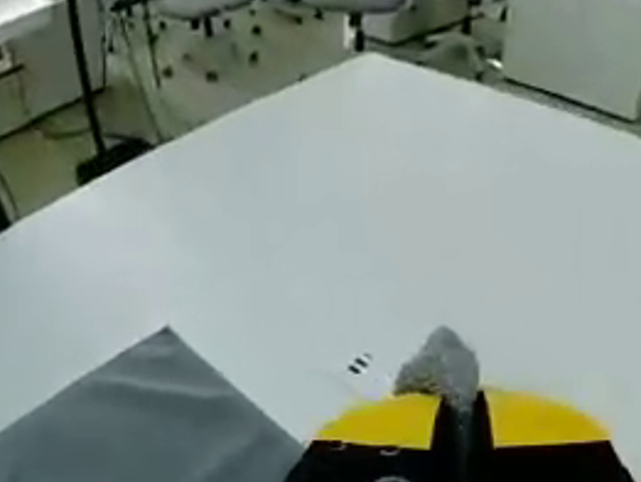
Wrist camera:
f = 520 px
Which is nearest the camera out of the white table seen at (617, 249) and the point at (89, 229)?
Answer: The white table seen at (617, 249).
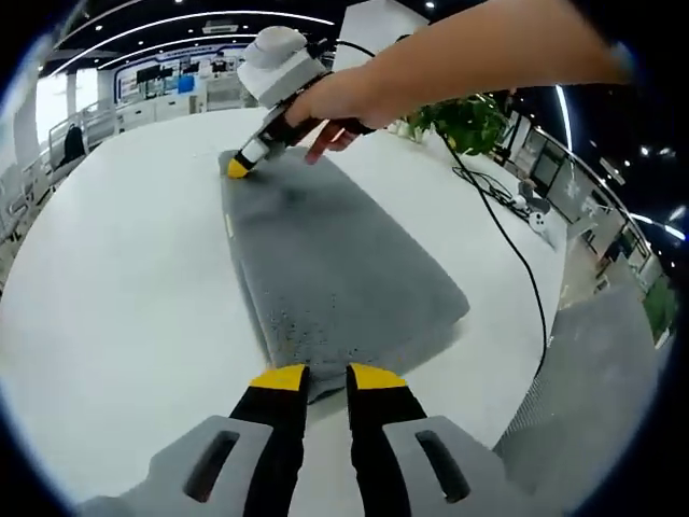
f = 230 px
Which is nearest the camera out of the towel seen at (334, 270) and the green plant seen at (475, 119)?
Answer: The towel.
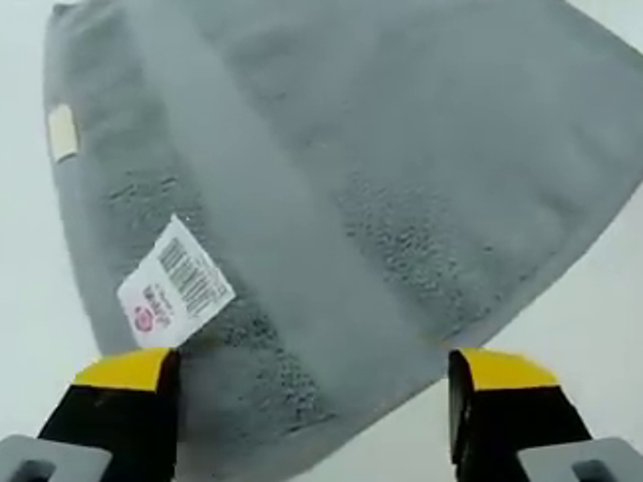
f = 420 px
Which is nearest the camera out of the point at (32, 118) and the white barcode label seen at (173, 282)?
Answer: The white barcode label seen at (173, 282).
